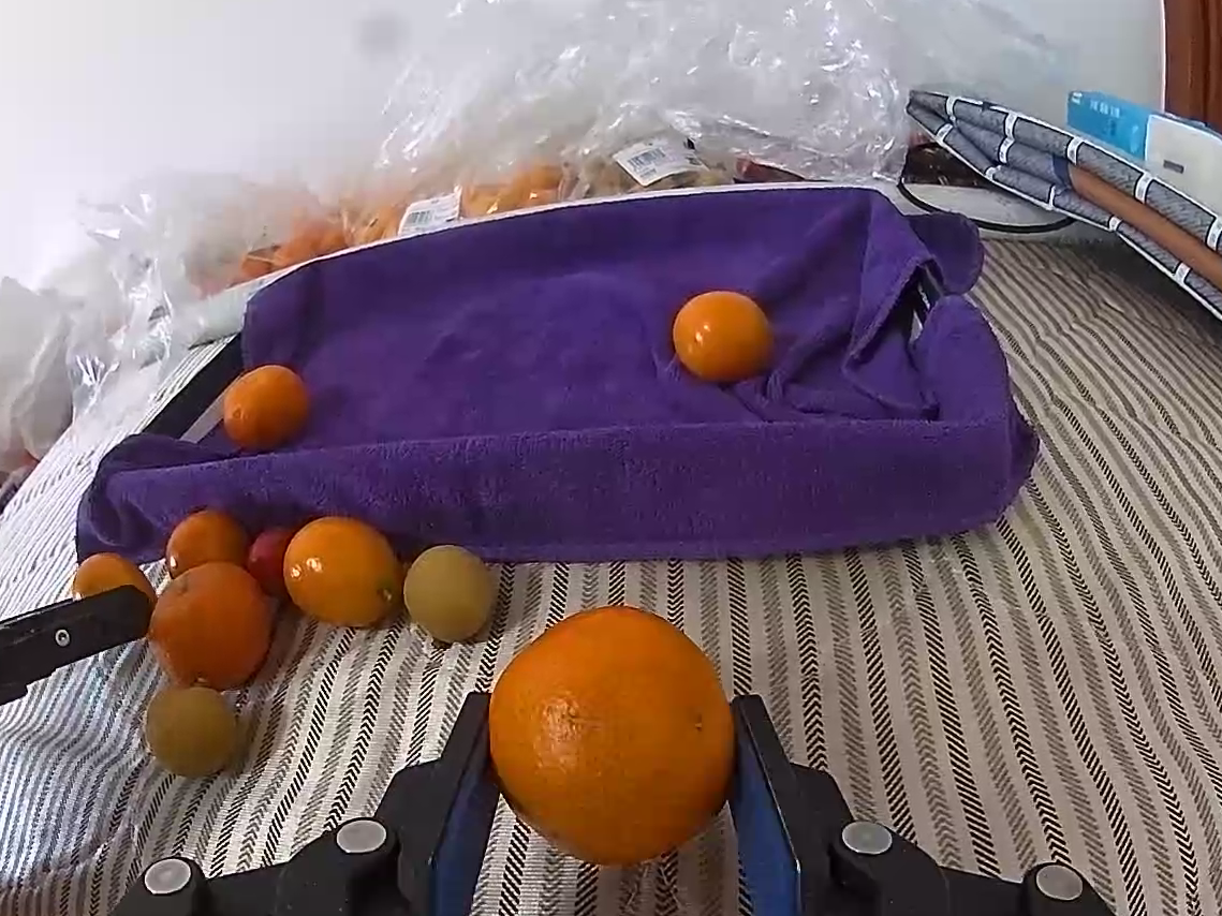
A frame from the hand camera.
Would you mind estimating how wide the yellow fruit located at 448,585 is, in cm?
2.5cm

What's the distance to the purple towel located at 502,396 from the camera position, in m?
0.247m

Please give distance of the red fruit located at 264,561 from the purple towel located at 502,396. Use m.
0.109m

